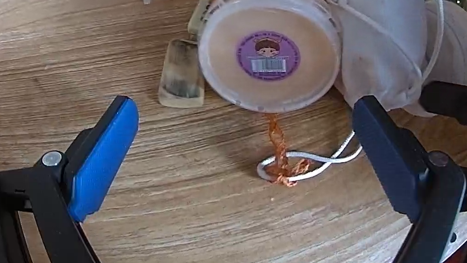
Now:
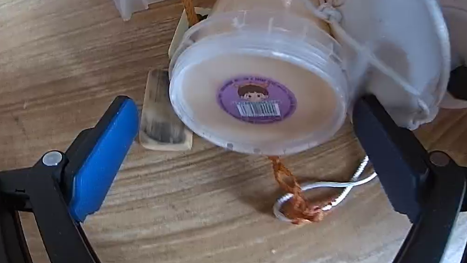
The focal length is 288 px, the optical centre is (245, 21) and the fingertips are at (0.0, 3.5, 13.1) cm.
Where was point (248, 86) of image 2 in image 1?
[265, 41]
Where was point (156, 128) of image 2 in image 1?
[175, 85]
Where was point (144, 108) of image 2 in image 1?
[164, 69]
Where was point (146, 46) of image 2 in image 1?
[165, 24]
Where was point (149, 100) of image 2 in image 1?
[169, 63]
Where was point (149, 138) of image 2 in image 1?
[168, 93]
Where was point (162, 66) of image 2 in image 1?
[181, 38]
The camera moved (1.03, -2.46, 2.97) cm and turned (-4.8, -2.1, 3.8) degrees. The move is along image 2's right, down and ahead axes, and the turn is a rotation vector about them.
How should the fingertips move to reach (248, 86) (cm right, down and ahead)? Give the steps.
Same point in image 1: (265, 41)
Lens distortion: small
With the camera's turn undone = (265, 41) rotated by (4.8, 2.1, -3.8) degrees = (276, 15)
Shift in y = 15 - 86 = -71 px
Pixels from centre = 15 - 21 = -6 px
Depth = (focal length * move down - pixels from centre * move ahead) / shift = (288 * (-2.46) - (-6) * 2.97) / (-71) = (-708.48 - (-17.82)) / (-71) = -690.66 / (-71) = 9.7 cm
Right of the camera = (x - centre x) * depth / focal length = (248 - 245) * 9.7 / 288 = 0.1 cm
Down from the camera = (y - centre y) * depth / focal length = (86 - 21) * 9.7 / 288 = 2.2 cm
Offset = (right, down, depth) - fingertips = (0.1, 2.2, 9.7) - (0.0, 3.5, 13.1) = (0.1, -1.3, -3.4) cm
Would closing now pinch that exact spot? no
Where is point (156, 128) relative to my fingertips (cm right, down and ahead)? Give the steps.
Same point in image 1: (175, 85)
Lens distortion: too large to triangulate
Depth by eye ~ 11.8 cm
Right of the camera ~ -4.0 cm
Down from the camera ~ 4.8 cm
Offset = (right, down, depth) - fingertips = (-4.0, 4.8, 11.8) - (0.0, 3.5, 13.1) = (-4.0, 1.3, -1.3) cm
Would closing now pinch that exact spot? maybe
